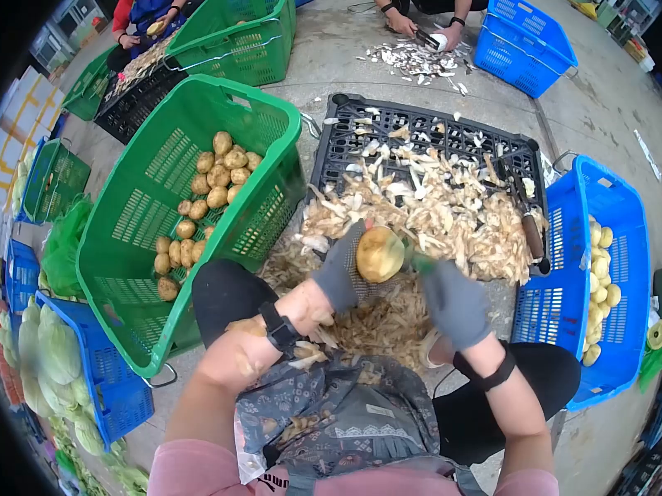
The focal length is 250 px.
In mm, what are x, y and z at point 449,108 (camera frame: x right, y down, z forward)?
(451, -557, 813)

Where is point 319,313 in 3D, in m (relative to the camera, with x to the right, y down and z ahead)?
(-0.015, 0.080, 0.302)

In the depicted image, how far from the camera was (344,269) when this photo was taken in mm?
302

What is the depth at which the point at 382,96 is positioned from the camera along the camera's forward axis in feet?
2.744

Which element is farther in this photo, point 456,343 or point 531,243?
point 531,243

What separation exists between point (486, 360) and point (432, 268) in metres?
0.146

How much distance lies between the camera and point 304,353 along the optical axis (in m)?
0.292

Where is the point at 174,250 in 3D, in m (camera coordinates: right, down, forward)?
(-0.525, 0.007, 0.733)

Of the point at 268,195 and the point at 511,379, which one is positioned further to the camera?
the point at 268,195

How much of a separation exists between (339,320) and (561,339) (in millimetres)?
613

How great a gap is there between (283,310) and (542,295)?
69.5 centimetres

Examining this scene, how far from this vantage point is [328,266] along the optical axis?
0.996 feet

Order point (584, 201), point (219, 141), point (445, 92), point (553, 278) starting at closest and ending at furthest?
1. point (584, 201)
2. point (553, 278)
3. point (219, 141)
4. point (445, 92)

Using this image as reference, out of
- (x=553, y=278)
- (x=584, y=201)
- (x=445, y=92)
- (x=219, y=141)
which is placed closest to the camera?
(x=584, y=201)

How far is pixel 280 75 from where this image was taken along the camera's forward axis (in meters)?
0.871

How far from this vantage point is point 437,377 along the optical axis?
0.666 metres

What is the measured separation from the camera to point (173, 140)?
2.089ft

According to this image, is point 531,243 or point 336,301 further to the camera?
point 531,243

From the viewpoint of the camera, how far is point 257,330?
282mm

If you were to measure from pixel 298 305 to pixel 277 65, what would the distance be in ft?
3.229

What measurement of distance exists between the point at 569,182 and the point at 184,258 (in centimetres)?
115.1

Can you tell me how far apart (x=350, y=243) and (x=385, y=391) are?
35.3cm

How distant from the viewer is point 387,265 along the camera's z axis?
0.933 ft
